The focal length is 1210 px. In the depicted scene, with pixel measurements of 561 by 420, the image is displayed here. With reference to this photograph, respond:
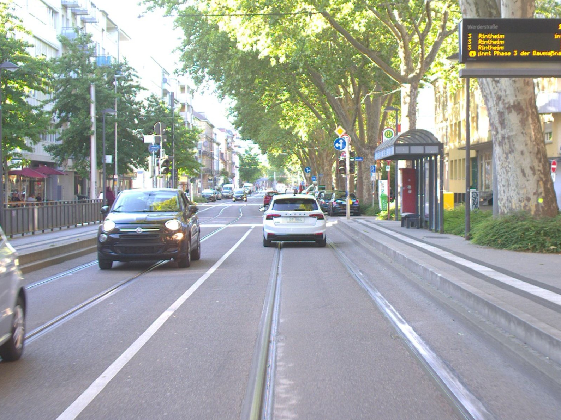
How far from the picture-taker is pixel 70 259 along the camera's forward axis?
2555cm

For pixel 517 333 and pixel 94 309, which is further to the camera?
pixel 94 309

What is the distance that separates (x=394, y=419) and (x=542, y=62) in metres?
9.24

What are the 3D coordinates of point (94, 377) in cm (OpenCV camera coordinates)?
(-151, 135, 985)

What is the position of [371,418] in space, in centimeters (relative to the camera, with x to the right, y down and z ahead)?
(62, 140, 820)

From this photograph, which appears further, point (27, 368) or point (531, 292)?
point (531, 292)

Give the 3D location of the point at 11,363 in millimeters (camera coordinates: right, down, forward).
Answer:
(-2393, 1362, 10827)

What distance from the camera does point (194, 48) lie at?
78125mm

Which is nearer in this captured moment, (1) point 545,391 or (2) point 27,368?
(1) point 545,391

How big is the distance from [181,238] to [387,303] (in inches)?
307

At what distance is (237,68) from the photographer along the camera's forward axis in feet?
249

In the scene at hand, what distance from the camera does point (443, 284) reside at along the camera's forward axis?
17574 millimetres

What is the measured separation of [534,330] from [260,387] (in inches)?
108

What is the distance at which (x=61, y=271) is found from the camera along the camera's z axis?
2289 cm

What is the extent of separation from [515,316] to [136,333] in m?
4.00

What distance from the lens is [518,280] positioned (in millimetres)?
15955

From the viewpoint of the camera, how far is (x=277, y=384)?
31.5 ft

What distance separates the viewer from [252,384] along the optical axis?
9.66 metres

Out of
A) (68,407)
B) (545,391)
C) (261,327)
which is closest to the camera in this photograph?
(68,407)

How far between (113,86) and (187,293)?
59974 mm

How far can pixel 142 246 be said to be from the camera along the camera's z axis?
23824 millimetres

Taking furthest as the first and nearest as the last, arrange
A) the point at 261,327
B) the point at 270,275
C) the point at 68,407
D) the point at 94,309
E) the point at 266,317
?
1. the point at 270,275
2. the point at 94,309
3. the point at 266,317
4. the point at 261,327
5. the point at 68,407

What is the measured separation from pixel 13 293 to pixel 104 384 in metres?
1.47
